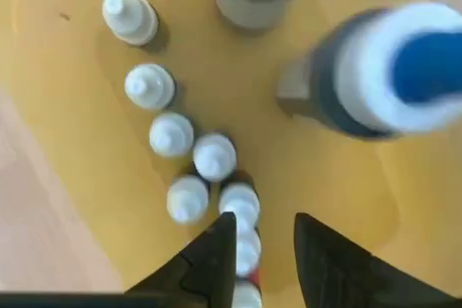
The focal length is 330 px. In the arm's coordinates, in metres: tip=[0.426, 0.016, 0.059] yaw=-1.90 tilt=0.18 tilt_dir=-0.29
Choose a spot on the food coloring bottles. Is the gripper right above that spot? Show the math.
Food coloring bottles: at (214, 156)
Spot straight below the gripper: (262, 207)
Offset right in the image ~ -0.021 m
Offset up in the image ~ 0.024 m
Image right, in the arm's axes = (cos(yaw), sin(yaw)) = (cos(-1.90), sin(-1.90)) = (-0.323, -0.946)
Image up, in the arm's axes = (-sin(yaw), cos(yaw)) = (0.946, -0.323)
Move = offset right * image right + offset up * image up = -0.021 * (-0.323, -0.946) + 0.024 * (0.946, -0.323) = (0.029, 0.012) m
New position = tip + move = (0.426, 0.016) + (0.029, 0.012) = (0.455, 0.028) m
Distance to move = sqrt(0.029**2 + 0.012**2) = 0.031 m
Lined up (within 0.02 m)? 0.031 >= 0.02, so no
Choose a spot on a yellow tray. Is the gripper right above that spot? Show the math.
Yellow tray: at (388, 201)
Spot straight below the gripper: (262, 207)
Offset right in the image ~ 0.073 m
Offset up in the image ~ -0.006 m
Image right, in the arm's axes = (cos(yaw), sin(yaw)) = (cos(-1.90), sin(-1.90)) = (-0.323, -0.946)
Image up, in the arm's axes = (-sin(yaw), cos(yaw)) = (0.946, -0.323)
Move = offset right * image right + offset up * image up = 0.073 * (-0.323, -0.946) + (-0.006) * (0.946, -0.323) = (-0.029, -0.067) m
New position = tip + move = (0.426, 0.016) + (-0.029, -0.067) = (0.397, -0.051) m
Distance to move = sqrt((-0.029)**2 + (-0.067)**2) = 0.073 m
Lined up (within 0.02 m)? 0.073 >= 0.02, so no
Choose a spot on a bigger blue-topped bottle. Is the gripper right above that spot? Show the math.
Bigger blue-topped bottle: at (418, 65)
Spot straight below the gripper: (262, 207)
Offset right in the image ~ 0.026 m
Offset up in the image ~ 0.049 m
Image right, in the arm's axes = (cos(yaw), sin(yaw)) = (cos(-1.90), sin(-1.90)) = (-0.323, -0.946)
Image up, in the arm's axes = (-sin(yaw), cos(yaw)) = (0.946, -0.323)
Move = offset right * image right + offset up * image up = 0.026 * (-0.323, -0.946) + 0.049 * (0.946, -0.323) = (0.038, -0.040) m
New position = tip + move = (0.426, 0.016) + (0.038, -0.040) = (0.464, -0.024) m
Distance to move = sqrt(0.038**2 + (-0.040)**2) = 0.055 m
Lined up (within 0.02 m)? 0.055 >= 0.02, so no
